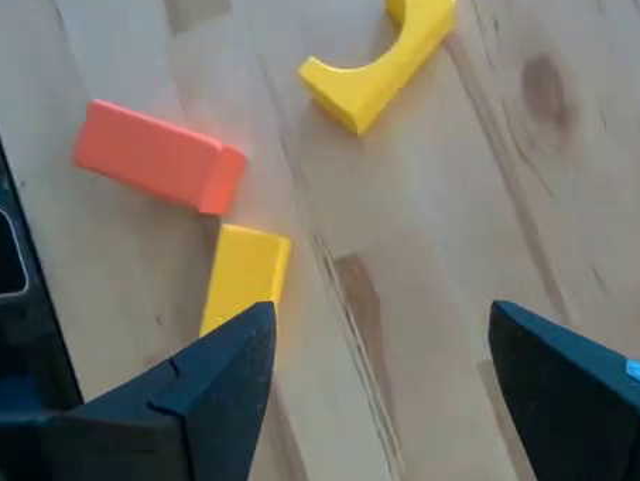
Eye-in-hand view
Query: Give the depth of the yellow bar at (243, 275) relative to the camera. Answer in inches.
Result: 7.7 in
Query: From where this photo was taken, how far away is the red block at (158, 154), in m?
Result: 0.187 m
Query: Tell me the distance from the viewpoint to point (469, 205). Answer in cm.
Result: 19.6 cm
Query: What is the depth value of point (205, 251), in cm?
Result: 21.5 cm
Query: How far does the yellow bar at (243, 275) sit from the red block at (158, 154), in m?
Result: 0.059 m
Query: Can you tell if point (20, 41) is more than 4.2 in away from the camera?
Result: yep
